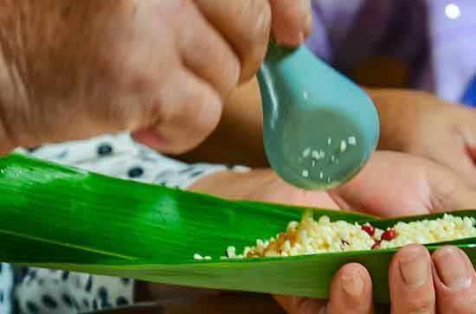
lens-to-spot at (70, 109) distance = 43.0 cm
the spot at (73, 200) to the spot at (200, 73) depth separation = 13.2 cm
measured depth of the spot at (113, 65) = 42.2 cm
the teal plastic spoon camera range = 50.8 cm
